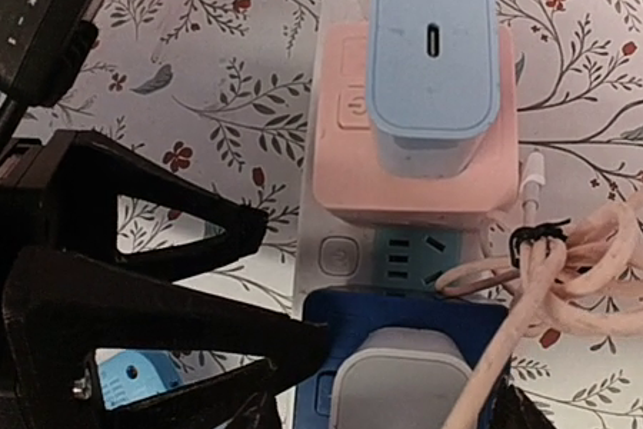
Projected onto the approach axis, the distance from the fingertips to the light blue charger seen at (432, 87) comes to 30 millimetres.
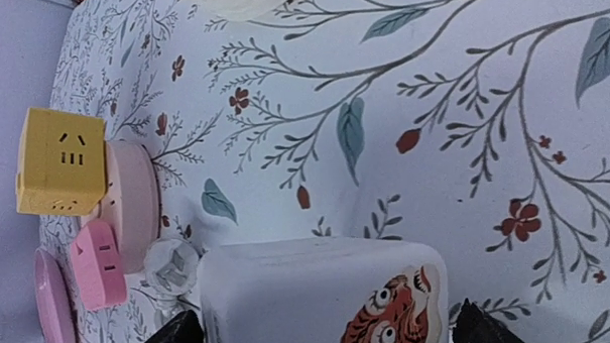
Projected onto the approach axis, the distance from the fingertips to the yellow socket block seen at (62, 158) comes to 97 millimetres.
